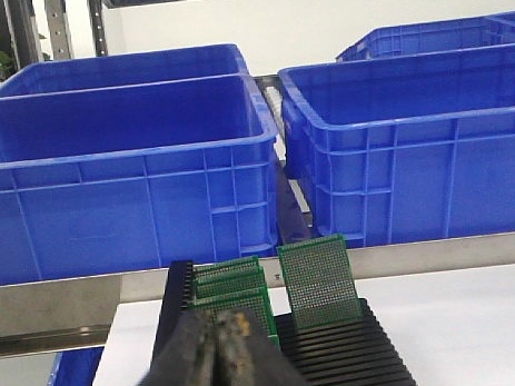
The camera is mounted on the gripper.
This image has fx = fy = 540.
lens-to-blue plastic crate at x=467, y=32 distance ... 1730 mm
